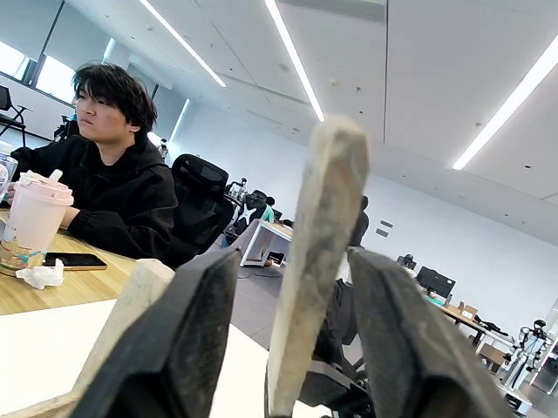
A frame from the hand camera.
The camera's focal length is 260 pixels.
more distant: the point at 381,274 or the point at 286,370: The point at 286,370.
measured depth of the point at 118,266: 69.8 centimetres.
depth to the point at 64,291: 50.7 centimetres.
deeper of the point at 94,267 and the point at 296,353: The point at 94,267.
